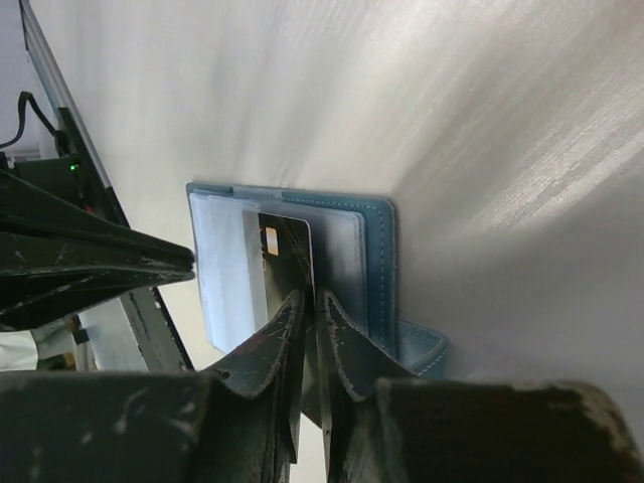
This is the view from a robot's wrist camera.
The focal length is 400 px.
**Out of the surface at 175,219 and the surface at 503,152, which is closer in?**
the surface at 503,152

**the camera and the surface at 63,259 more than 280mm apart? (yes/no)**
no

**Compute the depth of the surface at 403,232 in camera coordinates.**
123mm

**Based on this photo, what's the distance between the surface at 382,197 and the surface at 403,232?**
13mm

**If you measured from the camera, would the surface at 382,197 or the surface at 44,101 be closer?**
the surface at 382,197

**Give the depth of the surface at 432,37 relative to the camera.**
101mm

